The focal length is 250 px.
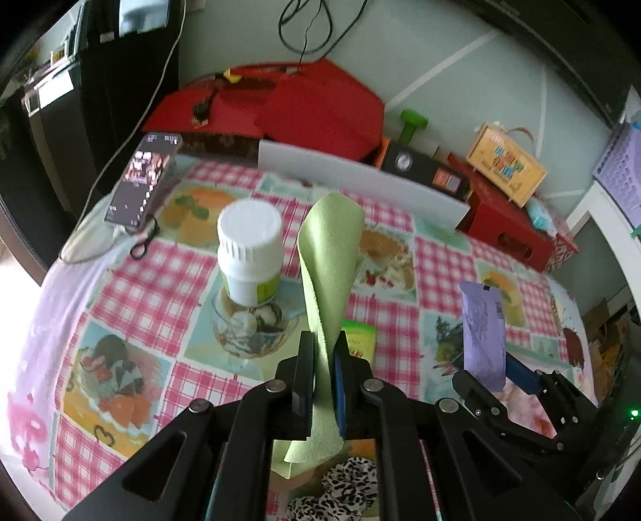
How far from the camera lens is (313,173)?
0.402 meters

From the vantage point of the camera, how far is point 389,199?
41.1 centimetres

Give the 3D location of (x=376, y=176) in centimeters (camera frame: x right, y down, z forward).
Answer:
(9.7, -16.9, 38.7)

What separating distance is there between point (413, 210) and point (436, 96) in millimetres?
379

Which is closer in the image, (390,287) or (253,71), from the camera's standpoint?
(390,287)

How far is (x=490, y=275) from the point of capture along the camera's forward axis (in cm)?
34.6

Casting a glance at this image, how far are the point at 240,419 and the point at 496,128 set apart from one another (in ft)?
2.292

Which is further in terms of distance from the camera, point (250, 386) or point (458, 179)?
point (458, 179)

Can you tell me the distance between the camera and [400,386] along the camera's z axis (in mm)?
222

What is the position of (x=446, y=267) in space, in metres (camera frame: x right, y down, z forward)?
(0.188, -0.013, 0.331)

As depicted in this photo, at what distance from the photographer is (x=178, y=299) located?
22.7 cm

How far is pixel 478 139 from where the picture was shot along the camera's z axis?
453 mm

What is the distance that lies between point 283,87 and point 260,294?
32.9 cm

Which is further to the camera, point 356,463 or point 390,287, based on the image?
point 390,287

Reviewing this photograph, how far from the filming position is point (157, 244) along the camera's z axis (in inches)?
10.03

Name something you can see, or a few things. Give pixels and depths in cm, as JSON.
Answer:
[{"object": "light green cloth", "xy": [331, 269], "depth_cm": 12.4}, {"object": "phone", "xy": [142, 180], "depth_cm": 26.4}, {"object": "white pill bottle", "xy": [250, 253], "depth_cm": 16.7}]

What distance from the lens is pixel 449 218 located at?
0.415 m

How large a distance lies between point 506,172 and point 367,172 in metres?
0.404
